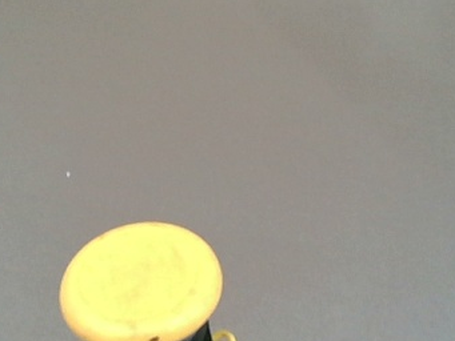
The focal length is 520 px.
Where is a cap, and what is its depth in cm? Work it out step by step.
Pixel: (142, 284)
Edge pixels: (61, 314), (218, 262)
Span in the image = sqrt((218 - 61)^2 + (314 - 262)^2) = 165 px
True span: about 3.8 cm
Distance from the camera = focal length * true span / span in the image = 520 * 3.8 / 165 = 12.0 cm
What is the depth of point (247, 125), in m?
0.34
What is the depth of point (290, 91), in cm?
35.0
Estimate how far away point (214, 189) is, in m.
0.32
